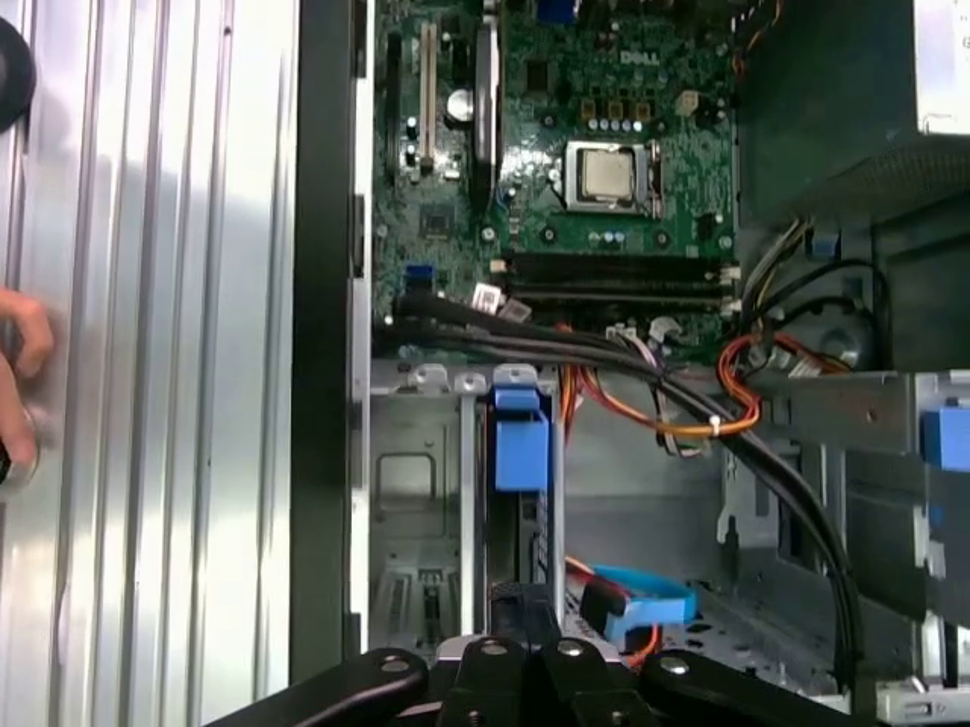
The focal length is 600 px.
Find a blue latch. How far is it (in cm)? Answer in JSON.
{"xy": [523, 439], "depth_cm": 23.3}
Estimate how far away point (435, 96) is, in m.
0.373
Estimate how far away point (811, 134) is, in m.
0.328
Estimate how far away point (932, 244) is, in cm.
36.3
